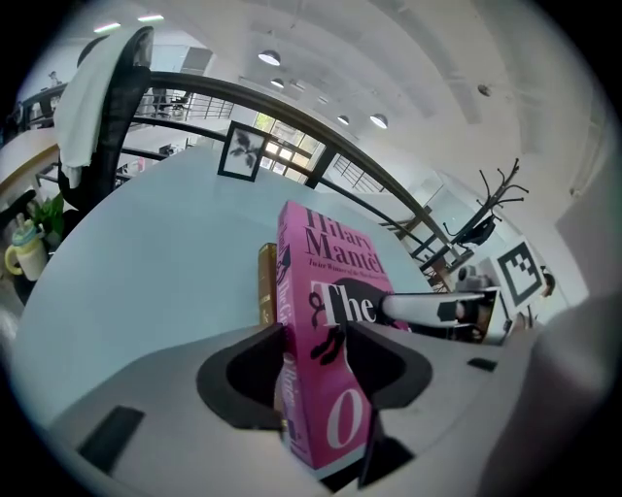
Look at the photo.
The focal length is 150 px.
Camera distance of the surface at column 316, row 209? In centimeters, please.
The surface at column 316, row 209 sits about 53 centimeters away.
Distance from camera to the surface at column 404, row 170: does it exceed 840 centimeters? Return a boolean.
false
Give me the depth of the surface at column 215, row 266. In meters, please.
Maybe 0.19 meters.
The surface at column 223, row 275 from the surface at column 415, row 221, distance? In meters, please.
Roughly 3.79 meters in a straight line.
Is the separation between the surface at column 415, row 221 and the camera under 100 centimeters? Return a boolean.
false
